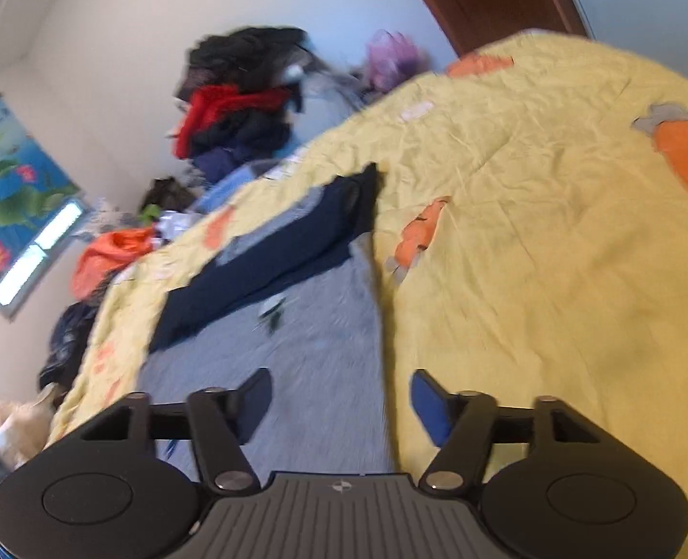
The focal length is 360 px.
1. which one closer to camera, the spot at <401, 147> or the spot at <626, 265>?
1: the spot at <401, 147>
2: the spot at <626, 265>
2
2. Could you estimate how far the spot at <39, 321> is from the camera?
1: 167 cm
2: 293 cm
1
3. Which one is closer up, the spot at <220, 60> or the spot at <420, 449>?
1: the spot at <420, 449>
2: the spot at <220, 60>
1
4. Between the spot at <233, 144> and the spot at <146, 379>, which is further from where the shot was taken?
1: the spot at <233, 144>
2: the spot at <146, 379>
1
